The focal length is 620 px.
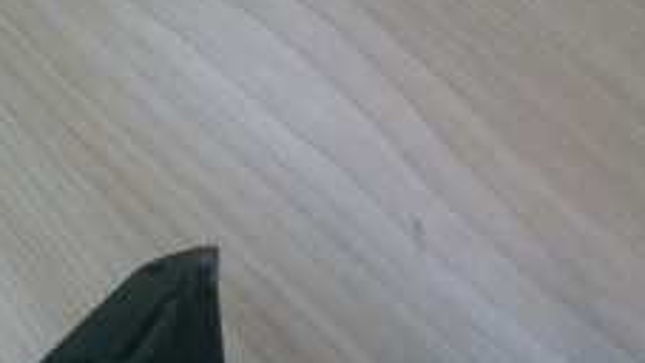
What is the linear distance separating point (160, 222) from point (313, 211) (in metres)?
0.037

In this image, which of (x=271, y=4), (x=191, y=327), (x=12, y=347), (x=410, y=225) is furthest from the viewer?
(x=271, y=4)

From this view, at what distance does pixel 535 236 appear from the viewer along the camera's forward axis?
160mm

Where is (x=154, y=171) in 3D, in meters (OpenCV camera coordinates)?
(-0.041, -0.002, 0.159)

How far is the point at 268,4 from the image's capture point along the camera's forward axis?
186 mm

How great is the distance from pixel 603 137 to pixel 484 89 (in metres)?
0.038

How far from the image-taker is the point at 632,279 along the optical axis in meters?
0.156

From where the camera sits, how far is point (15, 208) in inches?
5.95

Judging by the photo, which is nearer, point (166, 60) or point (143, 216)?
point (143, 216)

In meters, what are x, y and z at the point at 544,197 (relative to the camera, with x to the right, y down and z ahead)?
(0.061, 0.004, 0.165)

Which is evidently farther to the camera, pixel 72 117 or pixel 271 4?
pixel 271 4

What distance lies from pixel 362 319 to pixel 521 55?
0.319 feet

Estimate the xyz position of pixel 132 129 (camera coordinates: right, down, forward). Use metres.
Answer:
(-0.047, -0.013, 0.164)

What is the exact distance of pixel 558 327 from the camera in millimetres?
148

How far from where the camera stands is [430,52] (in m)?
0.184

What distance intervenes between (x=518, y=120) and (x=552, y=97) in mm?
15

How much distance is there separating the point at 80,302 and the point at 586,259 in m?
0.125

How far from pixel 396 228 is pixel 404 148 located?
24 millimetres

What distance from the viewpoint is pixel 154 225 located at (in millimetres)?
152

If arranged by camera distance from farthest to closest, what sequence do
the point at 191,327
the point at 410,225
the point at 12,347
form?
the point at 410,225, the point at 12,347, the point at 191,327

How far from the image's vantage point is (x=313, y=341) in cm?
14.2

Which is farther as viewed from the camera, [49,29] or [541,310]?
[49,29]

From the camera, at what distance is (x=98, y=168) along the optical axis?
15.8 cm
